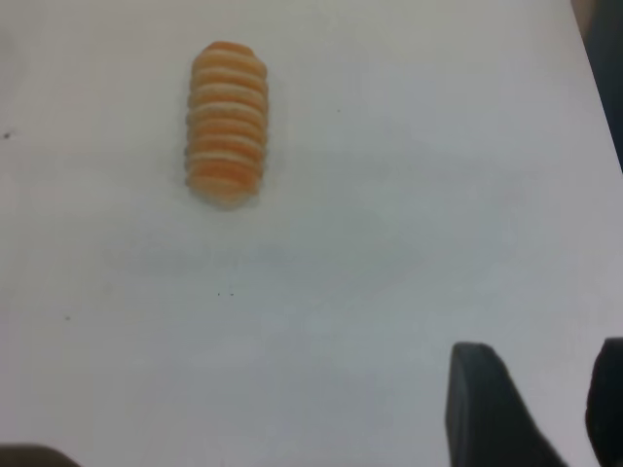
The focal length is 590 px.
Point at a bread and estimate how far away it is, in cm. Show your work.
Pixel: (228, 99)
Edges: (187, 123), (266, 125)
Span in pixels = √((266 − 187)² + (125 − 123)²) = 79 px
True span ≈ 6.2 cm
Distance = focal length × true span / span in pixels = 590 × 6.2 / 79 = 46.3 cm
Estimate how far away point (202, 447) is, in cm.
39.3
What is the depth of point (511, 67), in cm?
55.0
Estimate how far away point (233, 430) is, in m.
0.398
